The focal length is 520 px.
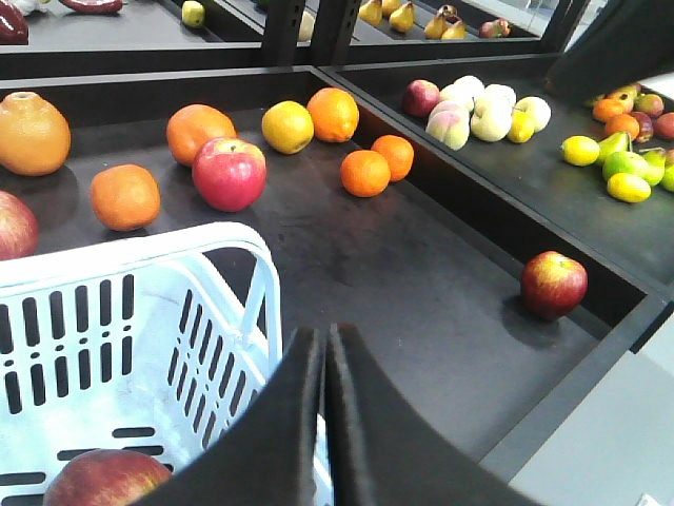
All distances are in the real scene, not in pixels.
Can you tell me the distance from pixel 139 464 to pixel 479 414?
0.34 m

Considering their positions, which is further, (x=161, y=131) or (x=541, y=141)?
(x=541, y=141)

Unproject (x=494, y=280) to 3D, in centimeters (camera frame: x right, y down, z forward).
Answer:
(23.6, 6.8, 72.2)

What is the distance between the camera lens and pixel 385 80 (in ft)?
3.75

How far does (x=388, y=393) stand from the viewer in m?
0.09

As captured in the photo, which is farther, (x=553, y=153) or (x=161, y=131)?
(x=553, y=153)

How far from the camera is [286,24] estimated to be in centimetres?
94.2

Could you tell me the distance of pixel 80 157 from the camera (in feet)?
2.33

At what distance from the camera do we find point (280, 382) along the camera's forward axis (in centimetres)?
9.0

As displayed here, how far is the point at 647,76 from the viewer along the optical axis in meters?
0.28

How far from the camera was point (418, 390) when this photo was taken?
1.768 ft

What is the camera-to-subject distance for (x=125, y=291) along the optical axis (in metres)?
0.40

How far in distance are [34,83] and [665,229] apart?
3.527ft

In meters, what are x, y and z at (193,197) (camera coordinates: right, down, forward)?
(-0.176, -0.046, 0.700)

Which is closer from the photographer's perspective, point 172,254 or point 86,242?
point 172,254

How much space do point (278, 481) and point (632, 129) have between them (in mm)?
1454

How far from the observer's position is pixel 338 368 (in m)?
0.10

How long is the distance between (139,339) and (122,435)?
0.256ft

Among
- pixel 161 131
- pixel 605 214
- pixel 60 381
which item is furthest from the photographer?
pixel 605 214

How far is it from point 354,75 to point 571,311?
2.051 feet

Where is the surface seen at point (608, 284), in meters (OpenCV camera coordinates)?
(0.375, 0.069, 0.693)

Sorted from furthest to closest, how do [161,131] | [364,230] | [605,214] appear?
1. [605,214]
2. [161,131]
3. [364,230]

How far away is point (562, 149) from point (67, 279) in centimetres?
112.2
